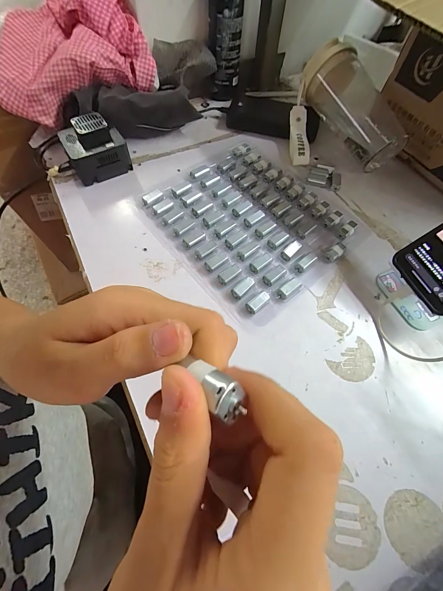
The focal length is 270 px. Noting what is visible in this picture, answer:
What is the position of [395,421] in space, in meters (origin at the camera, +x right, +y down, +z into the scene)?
(0.172, 0.125, 0.272)

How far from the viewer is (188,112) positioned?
1.408 feet

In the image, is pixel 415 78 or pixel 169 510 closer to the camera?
pixel 169 510

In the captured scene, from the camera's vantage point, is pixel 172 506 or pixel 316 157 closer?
pixel 172 506

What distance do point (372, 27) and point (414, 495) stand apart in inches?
33.68

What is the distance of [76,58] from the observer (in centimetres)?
37.8

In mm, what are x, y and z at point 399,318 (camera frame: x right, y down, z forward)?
(210, 27, 324)

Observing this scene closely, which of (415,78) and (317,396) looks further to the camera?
(415,78)

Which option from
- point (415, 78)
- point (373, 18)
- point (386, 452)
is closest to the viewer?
point (386, 452)

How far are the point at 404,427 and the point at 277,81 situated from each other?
653mm

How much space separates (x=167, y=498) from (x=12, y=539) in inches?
6.80

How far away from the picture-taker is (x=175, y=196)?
38.9 cm

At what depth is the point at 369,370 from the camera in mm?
293

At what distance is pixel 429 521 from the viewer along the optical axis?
0.769ft

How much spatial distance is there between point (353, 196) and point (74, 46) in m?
0.46

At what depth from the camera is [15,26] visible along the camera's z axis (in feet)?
1.39

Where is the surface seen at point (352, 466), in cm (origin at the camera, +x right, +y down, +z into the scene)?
(11.9, 15.6, 25.0)

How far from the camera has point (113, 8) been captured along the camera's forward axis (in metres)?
0.40

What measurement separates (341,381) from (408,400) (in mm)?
71

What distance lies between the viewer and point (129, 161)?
41.2 centimetres

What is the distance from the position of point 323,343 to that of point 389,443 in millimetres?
108

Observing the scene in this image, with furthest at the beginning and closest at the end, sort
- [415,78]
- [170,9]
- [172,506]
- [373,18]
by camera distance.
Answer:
[373,18]
[170,9]
[415,78]
[172,506]

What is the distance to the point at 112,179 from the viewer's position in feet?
1.34
